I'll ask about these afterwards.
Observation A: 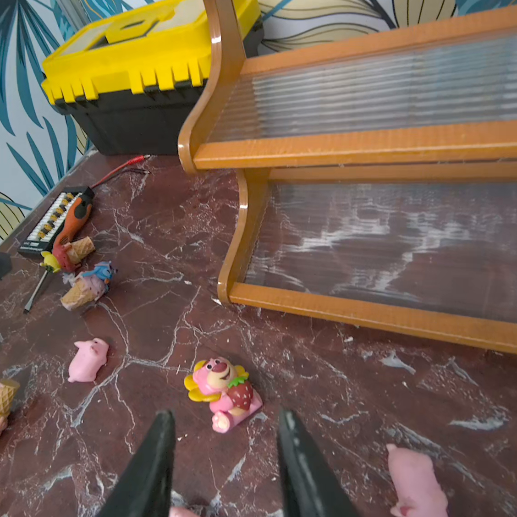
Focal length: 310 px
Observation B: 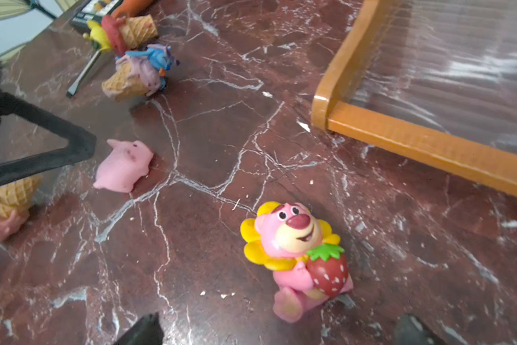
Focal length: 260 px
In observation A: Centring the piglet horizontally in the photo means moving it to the right.
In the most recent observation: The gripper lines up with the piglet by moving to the left.
